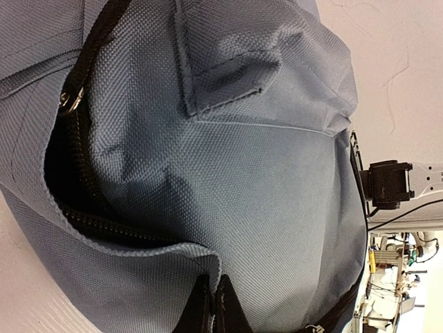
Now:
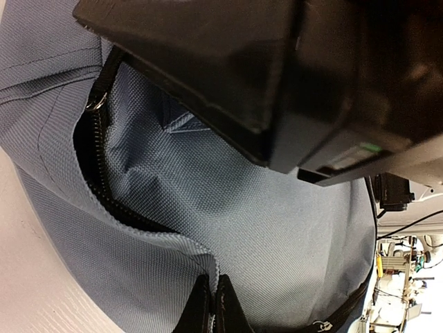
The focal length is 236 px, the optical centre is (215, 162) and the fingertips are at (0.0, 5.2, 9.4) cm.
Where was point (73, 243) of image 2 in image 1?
[60, 255]
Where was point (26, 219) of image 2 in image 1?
[6, 230]
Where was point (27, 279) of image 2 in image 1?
[10, 290]
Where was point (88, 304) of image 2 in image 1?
[73, 314]
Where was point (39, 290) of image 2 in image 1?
[23, 301]
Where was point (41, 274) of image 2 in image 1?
[24, 285]
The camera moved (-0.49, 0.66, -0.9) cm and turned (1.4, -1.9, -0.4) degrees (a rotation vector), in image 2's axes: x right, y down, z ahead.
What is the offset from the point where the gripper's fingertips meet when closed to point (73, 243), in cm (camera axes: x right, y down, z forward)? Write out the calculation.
In image 1: (60, 255)
Lens distortion: too large to triangulate
Depth by eye ≈ 10.7 cm
Right of the camera ≈ -7.7 cm
Down from the camera ≈ 4.4 cm
Offset = (right, down, depth) - fingertips = (-7.7, 4.4, 10.7) - (0.0, 5.2, 9.4) = (-7.7, -0.8, 1.3) cm
If I closed now, would that point be between the fingertips? no
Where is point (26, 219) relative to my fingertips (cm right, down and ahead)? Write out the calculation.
In image 1: (6, 230)
Lens distortion: too large to triangulate
Depth by eye ≈ 10.8 cm
Right of the camera ≈ -11.4 cm
Down from the camera ≈ 3.5 cm
Offset = (right, down, depth) - fingertips = (-11.4, 3.5, 10.8) - (0.0, 5.2, 9.4) = (-11.4, -1.7, 1.4) cm
If I closed now, would that point be between the fingertips? no
